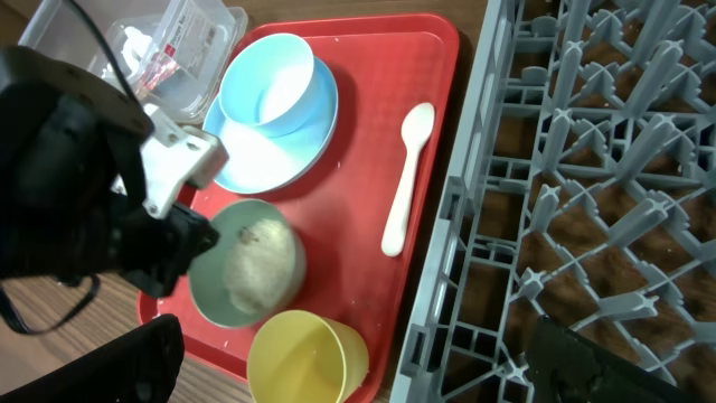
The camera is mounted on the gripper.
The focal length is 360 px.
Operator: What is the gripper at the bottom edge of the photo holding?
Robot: nothing
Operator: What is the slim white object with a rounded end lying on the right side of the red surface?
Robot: a spoon
Operator: Does the pegged grey dishwasher rack at pixel (582, 168) lie beyond 26 in of the camera?
Robot: no
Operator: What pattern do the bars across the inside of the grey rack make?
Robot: They cross each other to form an open diagonal lattice.
